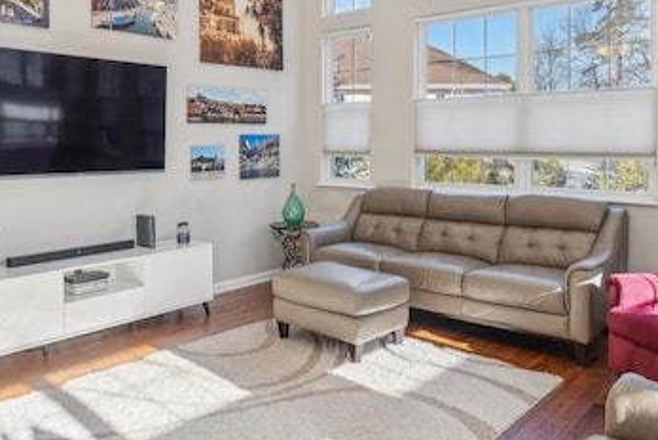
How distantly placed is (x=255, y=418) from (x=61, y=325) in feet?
5.31

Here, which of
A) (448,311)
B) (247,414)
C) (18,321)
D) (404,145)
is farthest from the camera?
(404,145)

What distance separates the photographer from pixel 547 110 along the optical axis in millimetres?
4694

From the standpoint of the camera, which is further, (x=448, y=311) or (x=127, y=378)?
(x=448, y=311)

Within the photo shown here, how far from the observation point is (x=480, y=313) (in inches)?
164

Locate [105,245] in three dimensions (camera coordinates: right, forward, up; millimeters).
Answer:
(-1674, 4362, -184)

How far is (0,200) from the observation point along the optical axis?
3885mm

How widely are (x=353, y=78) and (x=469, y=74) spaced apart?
47.7 inches

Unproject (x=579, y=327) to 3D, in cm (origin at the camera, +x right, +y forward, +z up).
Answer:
(152, 379, -64)

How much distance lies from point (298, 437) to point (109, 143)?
8.78 ft

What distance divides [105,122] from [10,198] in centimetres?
85

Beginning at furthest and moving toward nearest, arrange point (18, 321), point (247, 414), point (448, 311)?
point (448, 311)
point (18, 321)
point (247, 414)

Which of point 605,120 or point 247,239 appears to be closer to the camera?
point 605,120

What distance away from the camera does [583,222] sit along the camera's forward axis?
434 cm

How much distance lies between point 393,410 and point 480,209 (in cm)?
216

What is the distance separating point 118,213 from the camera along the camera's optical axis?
458cm

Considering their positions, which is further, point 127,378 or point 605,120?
point 605,120

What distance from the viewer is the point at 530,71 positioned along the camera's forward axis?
4.79 m

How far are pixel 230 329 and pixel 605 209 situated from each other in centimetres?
282

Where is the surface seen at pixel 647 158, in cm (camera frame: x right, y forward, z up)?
(225, 431, 45)

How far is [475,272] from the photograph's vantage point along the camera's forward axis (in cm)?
422

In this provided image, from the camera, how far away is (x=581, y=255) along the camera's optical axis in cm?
427

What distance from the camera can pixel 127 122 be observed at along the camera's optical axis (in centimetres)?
446
